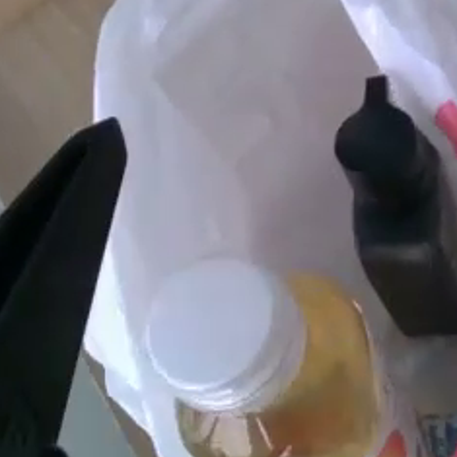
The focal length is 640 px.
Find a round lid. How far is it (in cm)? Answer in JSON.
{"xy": [226, 323], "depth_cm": 16.0}
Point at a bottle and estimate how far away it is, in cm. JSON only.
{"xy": [415, 255], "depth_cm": 24.1}
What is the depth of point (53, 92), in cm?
55.8
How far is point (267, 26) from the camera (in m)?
0.355
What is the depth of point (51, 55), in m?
0.600
